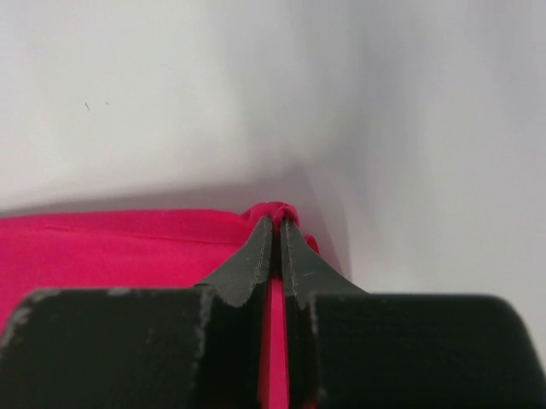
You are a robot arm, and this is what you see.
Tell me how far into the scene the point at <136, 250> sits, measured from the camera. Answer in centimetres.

Its depth is about 25.6 centimetres.

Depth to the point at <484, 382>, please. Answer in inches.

Looks like 1.3 inches.

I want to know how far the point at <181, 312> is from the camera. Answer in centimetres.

It's 3.8 centimetres away.

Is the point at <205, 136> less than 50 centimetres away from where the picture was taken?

Yes

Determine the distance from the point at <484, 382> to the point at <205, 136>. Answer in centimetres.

Somewhere around 21.7 centimetres.

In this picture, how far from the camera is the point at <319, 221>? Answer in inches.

Close to 8.2 inches.

